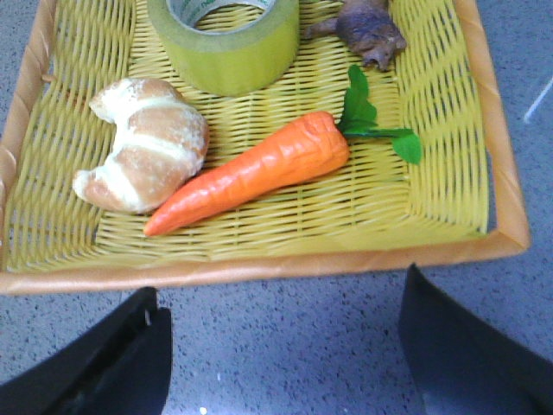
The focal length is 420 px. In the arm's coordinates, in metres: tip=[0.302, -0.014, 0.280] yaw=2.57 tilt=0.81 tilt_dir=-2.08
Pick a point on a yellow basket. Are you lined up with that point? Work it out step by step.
Yellow basket: at (384, 213)
Spot straight below the gripper: (303, 365)
Gap right in the picture ≈ 0.059 m
Gap up in the picture ≈ 0.089 m
Picture right, in the arm's axes = (cos(yaw), sin(yaw)) = (cos(2.57), sin(2.57)) = (-0.841, 0.541)
Picture up, in the arm's axes = (-sin(yaw), cos(yaw)) = (-0.541, -0.841)
Move = gap right × picture right + gap up × picture up = 0.059 × (-0.841, 0.541) + 0.089 × (-0.541, -0.841) = (-0.098, -0.043) m
New position = tip + move = (0.302, -0.014) + (-0.098, -0.043) = (0.204, -0.057) m
Distance to move = √((-0.098)² + (-0.043)²) = 0.107 m
Lined up (within 0.02 m)? 0.107 ≥ 0.02, so no
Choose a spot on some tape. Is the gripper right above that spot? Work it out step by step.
Tape: at (235, 62)
Spot straight below the gripper: (303, 365)
Gap right in the picture ≈ -0.036 m
Gap up in the picture ≈ 0.193 m
Picture right, in the arm's axes = (cos(yaw), sin(yaw)) = (cos(2.57), sin(2.57)) = (-0.841, 0.541)
Picture up, in the arm's axes = (-sin(yaw), cos(yaw)) = (-0.541, -0.841)
Move = gap right × picture right + gap up × picture up = -0.036 × (-0.841, 0.541) + 0.193 × (-0.541, -0.841) = (-0.074, -0.182) m
New position = tip + move = (0.302, -0.014) + (-0.074, -0.182) = (0.228, -0.196) m
Distance to move = √((-0.074)² + (-0.182)²) = 0.196 m
Lined up (within 0.02 m)? 0.196 ≥ 0.02, so no
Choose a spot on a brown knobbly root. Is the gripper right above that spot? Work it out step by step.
Brown knobbly root: at (364, 23)
Spot straight below the gripper: (303, 365)
Gap right in the picture ≈ 0.057 m
Gap up in the picture ≈ 0.228 m
Picture right, in the arm's axes = (cos(yaw), sin(yaw)) = (cos(2.57), sin(2.57)) = (-0.841, 0.541)
Picture up, in the arm's axes = (-sin(yaw), cos(yaw)) = (-0.541, -0.841)
Move = gap right × picture right + gap up × picture up = 0.057 × (-0.841, 0.541) + 0.228 × (-0.541, -0.841) = (-0.171, -0.161) m
New position = tip + move = (0.302, -0.014) + (-0.171, -0.161) = (0.131, -0.175) m
Distance to move = √((-0.171)² + (-0.161)²) = 0.235 m
Lined up (within 0.02 m)? 0.235 ≥ 0.02, so no
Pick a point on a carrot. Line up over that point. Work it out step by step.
Carrot: at (308, 149)
Spot straight below the gripper: (303, 365)
Gap right in the picture ≈ 0.011 m
Gap up in the picture ≈ 0.120 m
Picture right, in the arm's axes = (cos(yaw), sin(yaw)) = (cos(2.57), sin(2.57)) = (-0.841, 0.541)
Picture up, in the arm's axes = (-sin(yaw), cos(yaw)) = (-0.541, -0.841)
Move = gap right × picture right + gap up × picture up = 0.011 × (-0.841, 0.541) + 0.120 × (-0.541, -0.841) = (-0.074, -0.095) m
New position = tip + move = (0.302, -0.014) + (-0.074, -0.095) = (0.228, -0.109) m
Distance to move = √((-0.074)² + (-0.095)²) = 0.120 m
Lined up before moving (within 0.02 m)? 0.120 ≥ 0.02, so no
